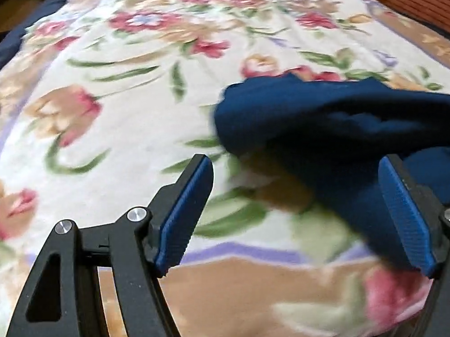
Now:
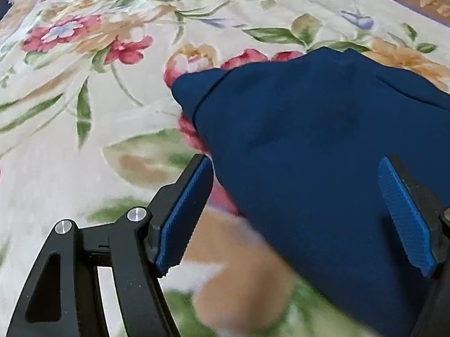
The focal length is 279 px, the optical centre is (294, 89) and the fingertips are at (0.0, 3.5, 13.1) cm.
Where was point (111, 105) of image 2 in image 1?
[202, 82]
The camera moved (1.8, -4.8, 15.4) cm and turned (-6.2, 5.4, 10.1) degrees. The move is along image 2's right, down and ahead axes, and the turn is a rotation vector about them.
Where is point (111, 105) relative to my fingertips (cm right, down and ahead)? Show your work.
In image 1: (202, 82)
Lens distortion: too large to triangulate
Depth ~ 28.4 cm
Right of the camera ~ -22.1 cm
Down from the camera ~ 2.0 cm
From the fingertips = (right, down, depth) - fingertips = (-22.1, 2.0, 28.4) - (0.0, 3.5, 13.1) = (-22.1, -1.5, 15.3) cm
Is that point where the fingertips would close? no
